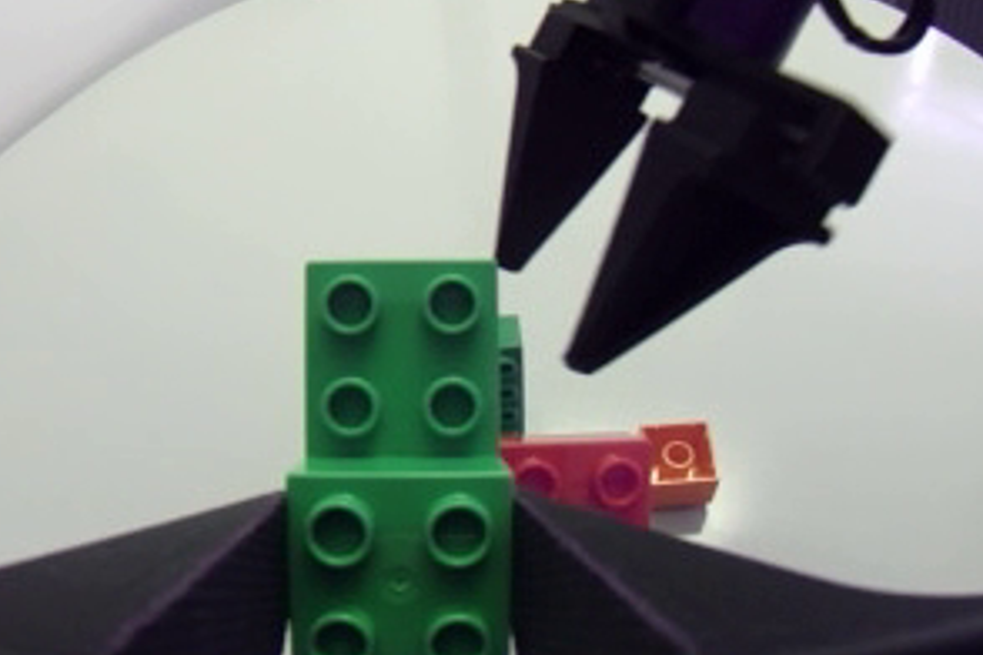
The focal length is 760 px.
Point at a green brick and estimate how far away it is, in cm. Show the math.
Location: (402, 396)
Edges: (305, 362), (496, 362)
Span in pixels = 496 - 305 = 191 px
Real span ~ 3.1 cm
Distance from the camera = focal length * real span / span in pixels = 760 * 3.1 / 191 = 12.3 cm
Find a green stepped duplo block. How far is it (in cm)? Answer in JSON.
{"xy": [396, 526], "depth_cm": 10.3}
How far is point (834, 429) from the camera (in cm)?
31.6
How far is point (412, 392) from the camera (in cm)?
12.1
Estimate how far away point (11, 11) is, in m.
0.63
